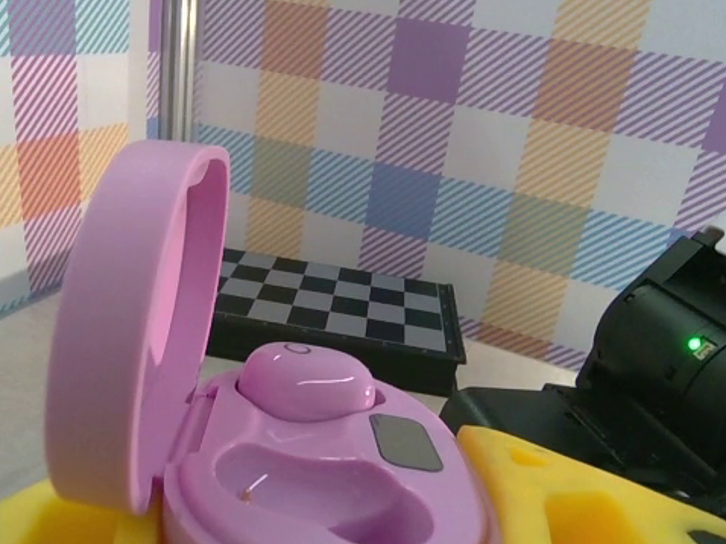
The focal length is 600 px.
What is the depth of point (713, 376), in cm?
21.1
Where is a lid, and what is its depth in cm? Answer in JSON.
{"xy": [145, 259], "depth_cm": 5.2}
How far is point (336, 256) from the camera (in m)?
0.829
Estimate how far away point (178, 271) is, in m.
0.094
